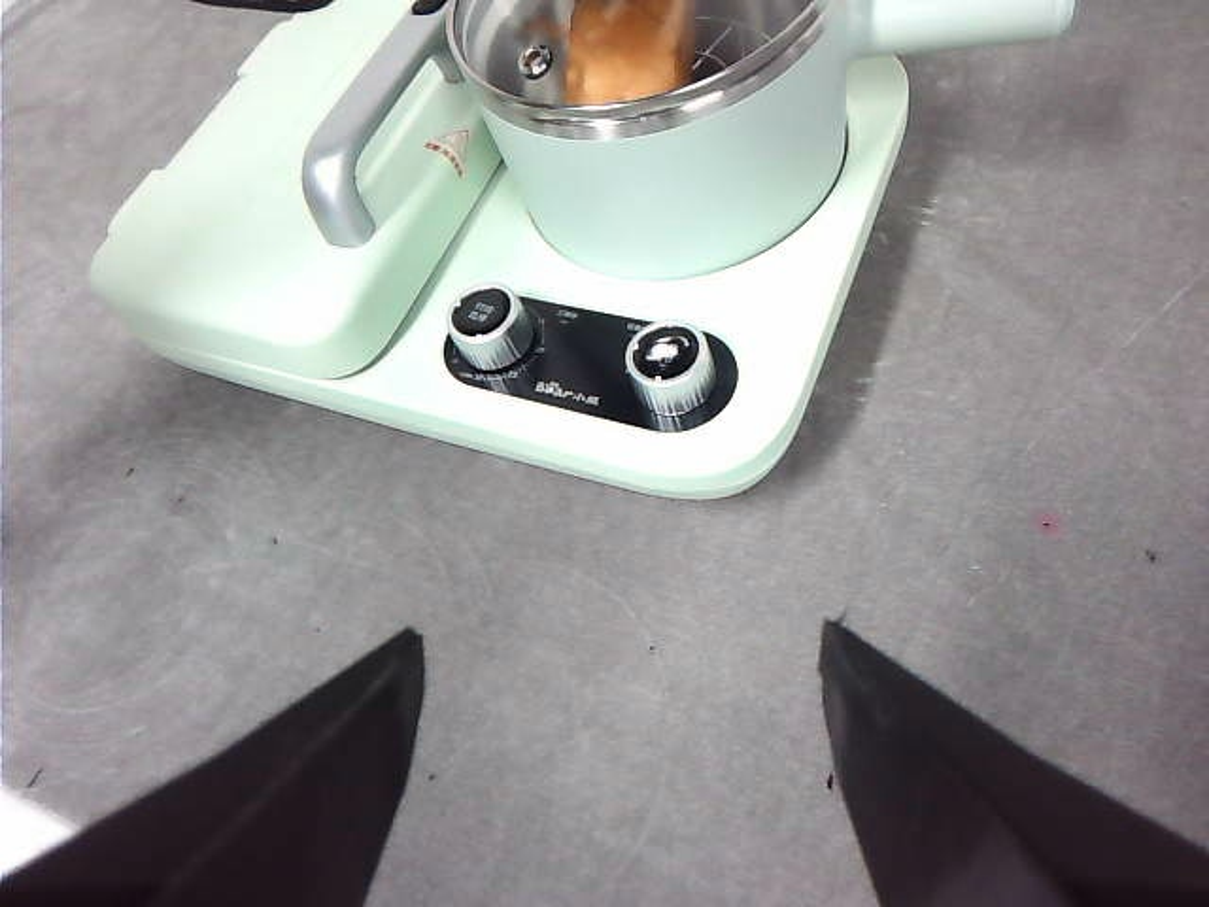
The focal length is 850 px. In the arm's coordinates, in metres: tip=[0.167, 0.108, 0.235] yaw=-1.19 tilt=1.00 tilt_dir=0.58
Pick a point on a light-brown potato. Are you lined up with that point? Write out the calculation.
Light-brown potato: pixel (624, 46)
Spot straight below the gripper: (796, 877)
Error right in the picture ≈ -0.020 m
Error up in the picture ≈ 0.275 m
Picture right, in the arm's axes = (cos(yaw), sin(yaw)) = (cos(-1.19), sin(-1.19)) = (0.372, -0.928)
Picture up, in the arm's axes = (-sin(yaw), cos(yaw)) = (0.928, 0.372)
Move = error right · picture right + error up · picture up = -0.020 · (0.372, -0.928) + 0.275 · (0.928, 0.372) = (0.248, 0.121) m
Goal = tip + move = (0.167, 0.108) + (0.248, 0.121) = (0.415, 0.229) m
Distance to move = √(0.248² + 0.121²) = 0.276 m
Lined up (within 0.02 m)? 0.276 ≥ 0.02, so no
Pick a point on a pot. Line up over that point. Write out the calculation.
Pot: pixel (690, 180)
Spot straight below the gripper: (796, 877)
Error right in the picture ≈ -0.002 m
Error up in the picture ≈ 0.226 m
Picture right, in the arm's axes = (cos(yaw), sin(yaw)) = (cos(-1.19), sin(-1.19)) = (0.372, -0.928)
Picture up, in the arm's axes = (-sin(yaw), cos(yaw)) = (0.928, 0.372)
Move = error right · picture right + error up · picture up = -0.002 · (0.372, -0.928) + 0.226 · (0.928, 0.372) = (0.209, 0.086) m
Goal = tip + move = (0.167, 0.108) + (0.209, 0.086) = (0.376, 0.194) m
Distance to move = √(0.209² + 0.086²) = 0.226 m
Lined up before moving (within 0.02 m)? 0.226 ≥ 0.02, so no
